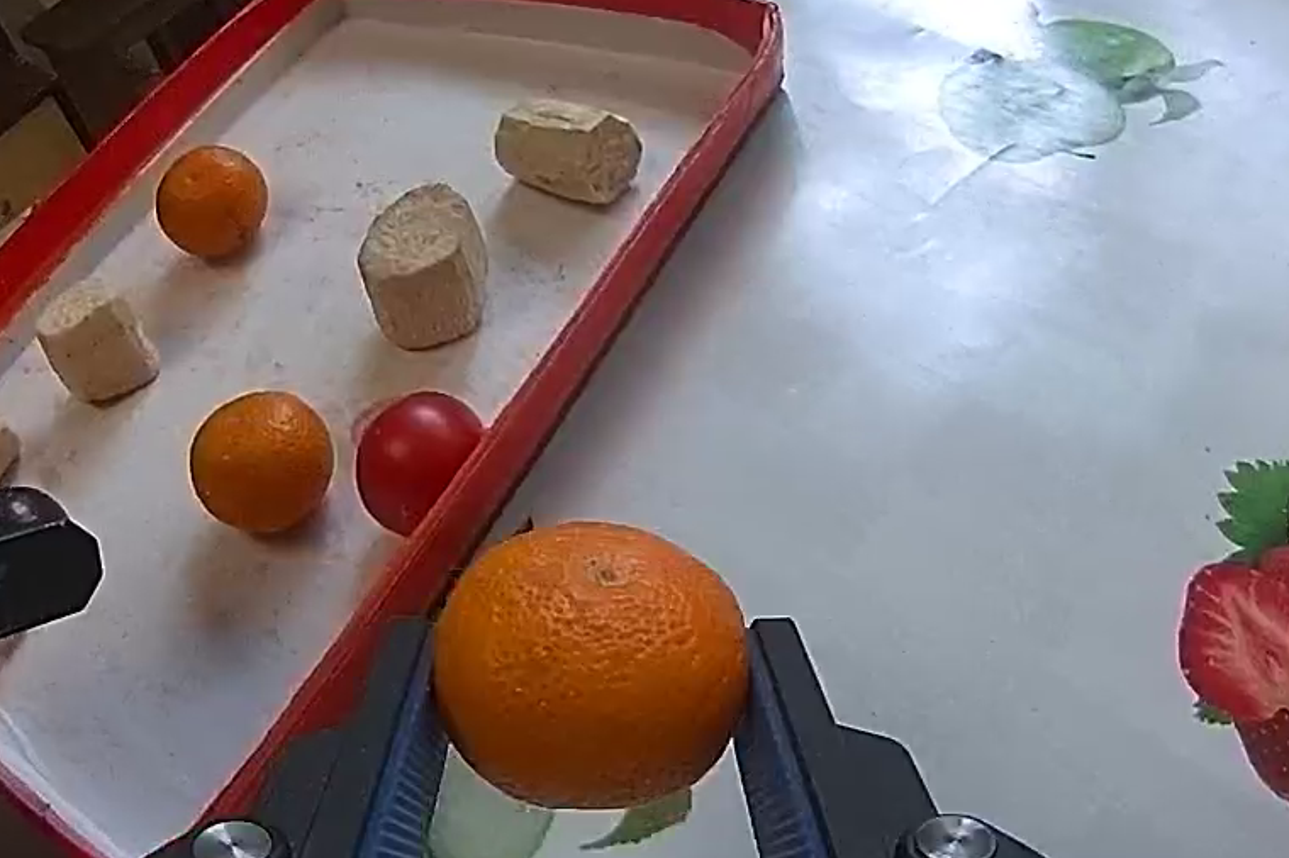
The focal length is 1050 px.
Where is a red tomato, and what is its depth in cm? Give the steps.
Position in the image: (419, 440)
Opposite edges: (366, 508), (450, 396)
Size in pixels = √((450 - 366)² + (508 - 396)²) = 140 px
Actual size ≈ 3.1 cm
Distance from the camera = focal length × actual size / size in pixels = 1050 × 3.1 / 140 = 23.2 cm
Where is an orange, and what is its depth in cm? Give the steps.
Position in the image: (589, 653)
Opposite edges: (433, 665), (747, 665)
Size in pixels = 747 - 433 = 314 px
Actual size ≈ 3.4 cm
Distance from the camera = focal length × actual size / size in pixels = 1050 × 3.4 / 314 = 11.4 cm
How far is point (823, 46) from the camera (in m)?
0.340
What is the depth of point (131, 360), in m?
0.288
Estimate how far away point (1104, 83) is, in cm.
29.5
